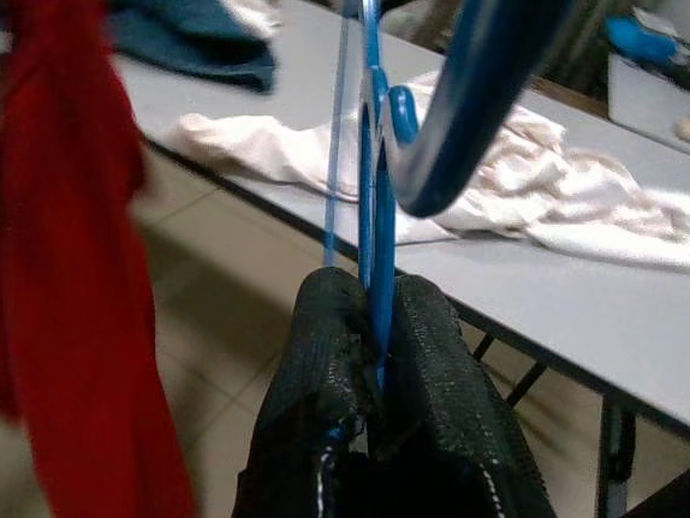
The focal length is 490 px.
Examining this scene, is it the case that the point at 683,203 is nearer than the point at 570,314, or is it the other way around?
the point at 570,314

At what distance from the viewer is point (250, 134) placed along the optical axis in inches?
17.00

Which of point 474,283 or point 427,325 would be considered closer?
point 427,325

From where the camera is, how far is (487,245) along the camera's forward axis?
1.478 feet

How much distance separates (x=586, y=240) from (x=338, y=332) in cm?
46.2

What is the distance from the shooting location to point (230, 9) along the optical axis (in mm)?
616

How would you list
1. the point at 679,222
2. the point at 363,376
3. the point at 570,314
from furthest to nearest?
the point at 679,222 → the point at 570,314 → the point at 363,376

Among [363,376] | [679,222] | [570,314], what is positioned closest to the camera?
[363,376]

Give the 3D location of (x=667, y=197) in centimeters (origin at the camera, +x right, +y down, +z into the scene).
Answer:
(35.8, -6.8, 54.5)

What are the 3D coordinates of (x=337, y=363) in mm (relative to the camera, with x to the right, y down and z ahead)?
(-1, 13, 62)

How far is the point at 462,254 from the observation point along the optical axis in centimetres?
43.2

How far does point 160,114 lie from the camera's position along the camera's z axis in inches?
19.09

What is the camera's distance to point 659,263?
0.478 m

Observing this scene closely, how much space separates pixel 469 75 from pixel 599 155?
1.771 feet

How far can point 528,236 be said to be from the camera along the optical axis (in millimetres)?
462

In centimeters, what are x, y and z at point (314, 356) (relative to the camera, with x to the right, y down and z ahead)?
(-0.4, 1.3, 6.3)

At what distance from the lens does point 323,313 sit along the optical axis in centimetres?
7.1

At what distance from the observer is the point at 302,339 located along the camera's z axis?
2.65 inches

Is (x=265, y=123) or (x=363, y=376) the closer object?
(x=363, y=376)

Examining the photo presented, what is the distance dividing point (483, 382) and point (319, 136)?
0.425m

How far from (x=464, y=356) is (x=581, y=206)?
47.6 centimetres

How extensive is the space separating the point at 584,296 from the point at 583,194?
122 millimetres

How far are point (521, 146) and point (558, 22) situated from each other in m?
0.453
